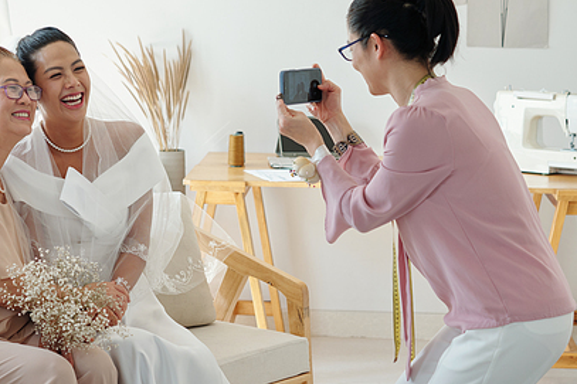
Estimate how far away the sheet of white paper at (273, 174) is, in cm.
399.6
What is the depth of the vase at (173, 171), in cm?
433.6
